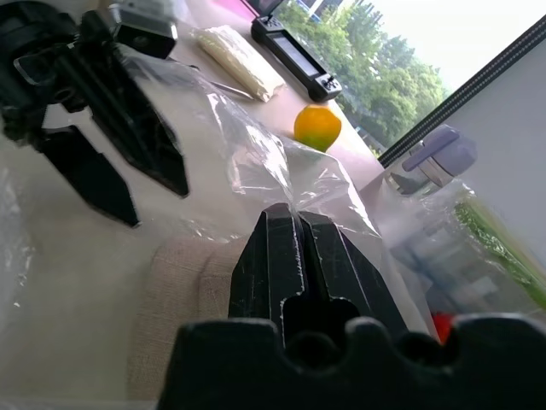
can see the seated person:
No
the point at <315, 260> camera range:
7.1 centimetres
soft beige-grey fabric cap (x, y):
<183, 299>
